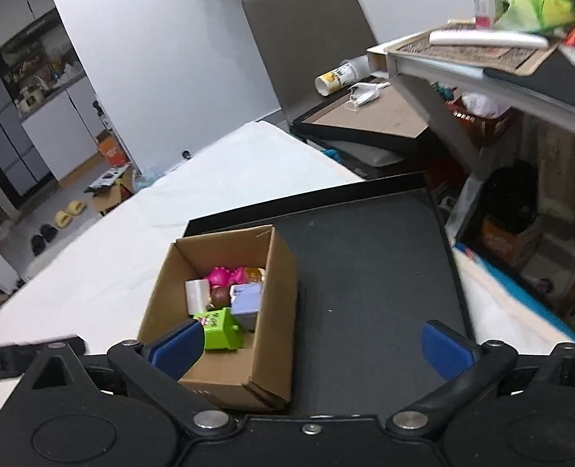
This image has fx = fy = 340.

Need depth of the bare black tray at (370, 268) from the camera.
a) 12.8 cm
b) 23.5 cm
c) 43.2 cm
c)

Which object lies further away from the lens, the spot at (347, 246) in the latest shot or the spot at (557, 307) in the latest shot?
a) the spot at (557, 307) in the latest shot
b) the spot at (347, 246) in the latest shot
a)

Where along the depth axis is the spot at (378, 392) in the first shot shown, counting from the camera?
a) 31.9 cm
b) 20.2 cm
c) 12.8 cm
a)

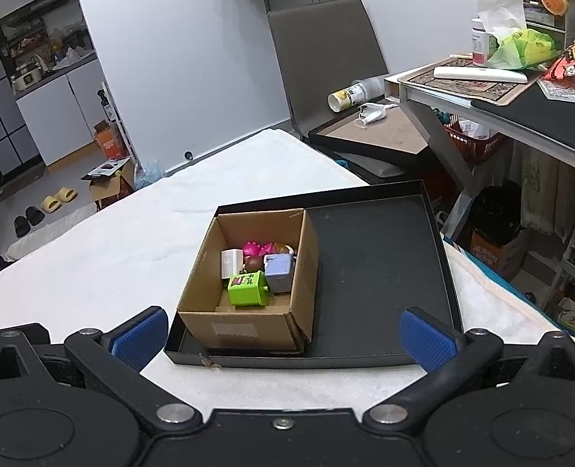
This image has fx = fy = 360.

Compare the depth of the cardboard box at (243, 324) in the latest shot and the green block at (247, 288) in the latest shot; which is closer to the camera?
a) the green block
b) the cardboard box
b)

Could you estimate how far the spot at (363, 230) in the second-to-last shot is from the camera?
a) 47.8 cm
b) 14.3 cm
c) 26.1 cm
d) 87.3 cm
a)

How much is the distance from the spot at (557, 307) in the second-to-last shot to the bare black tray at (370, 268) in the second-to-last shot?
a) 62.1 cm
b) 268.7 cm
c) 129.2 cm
a)

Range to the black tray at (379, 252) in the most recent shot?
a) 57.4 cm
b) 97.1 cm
a)

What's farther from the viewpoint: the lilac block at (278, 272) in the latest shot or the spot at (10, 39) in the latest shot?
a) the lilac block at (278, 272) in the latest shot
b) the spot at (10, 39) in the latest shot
b)

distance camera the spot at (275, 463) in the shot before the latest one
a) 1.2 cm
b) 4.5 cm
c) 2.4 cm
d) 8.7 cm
b)

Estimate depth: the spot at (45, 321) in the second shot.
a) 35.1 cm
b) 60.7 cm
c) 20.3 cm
b)

